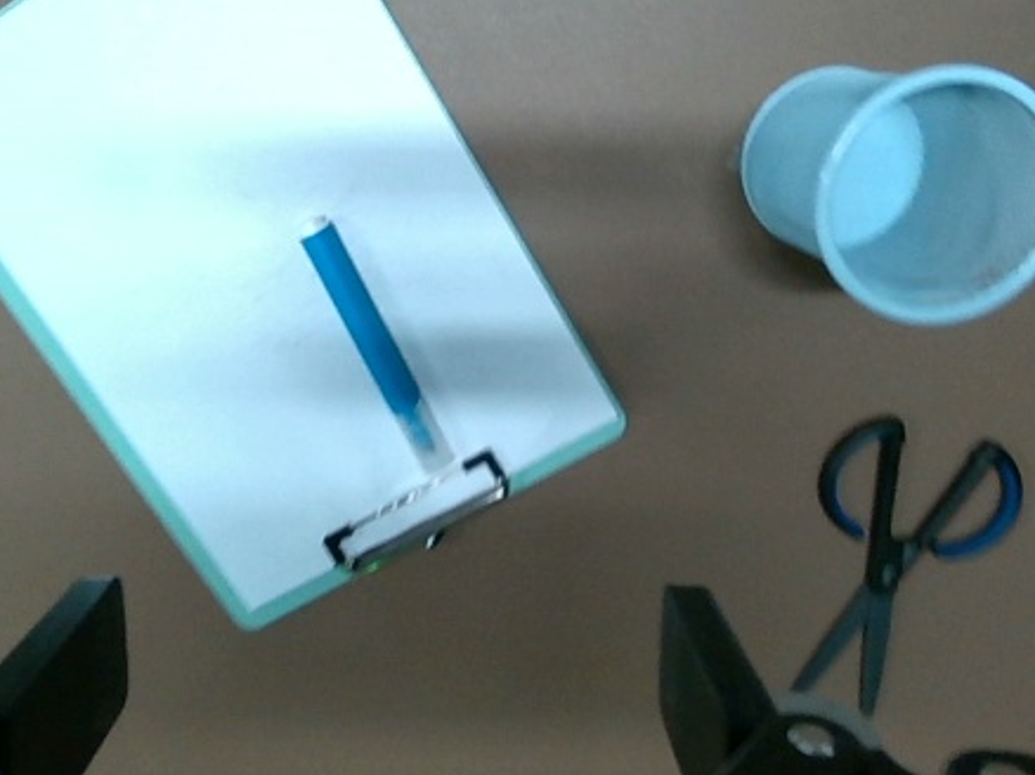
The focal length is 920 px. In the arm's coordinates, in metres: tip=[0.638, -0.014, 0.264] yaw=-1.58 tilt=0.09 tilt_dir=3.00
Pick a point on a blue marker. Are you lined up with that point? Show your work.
Blue marker: pixel (322, 242)
Going straight down, the gripper lands at: (439, 290)
Offset right in the picture ≈ -0.051 m
Offset up in the picture ≈ 0.026 m
Picture right, in the arm's axes = (cos(yaw), sin(yaw)) = (cos(-1.58), sin(-1.58)) = (-0.009, -1.000)
Picture up, in the arm's axes = (-sin(yaw), cos(yaw)) = (1.000, -0.009)
Move = offset right × picture right + offset up × picture up = -0.051 × (-0.009, -1.000) + 0.026 × (1.000, -0.009) = (0.026, 0.051) m
Target = tip + move = (0.638, -0.014) + (0.026, 0.051) = (0.664, 0.037) m
Length of the move = √(0.026² + 0.051²) = 0.057 m
Lined up (within 0.02 m)? 0.057 ≥ 0.02, so no
